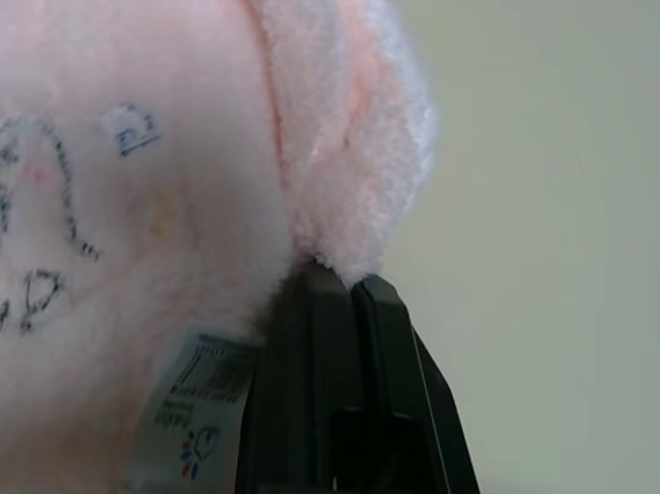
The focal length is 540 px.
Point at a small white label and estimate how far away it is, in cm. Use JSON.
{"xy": [186, 444], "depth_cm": 15.7}
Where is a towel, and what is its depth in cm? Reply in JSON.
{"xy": [132, 116], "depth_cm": 16.2}
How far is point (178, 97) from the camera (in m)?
0.166
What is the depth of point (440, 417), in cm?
11.3
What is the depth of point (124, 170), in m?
0.161
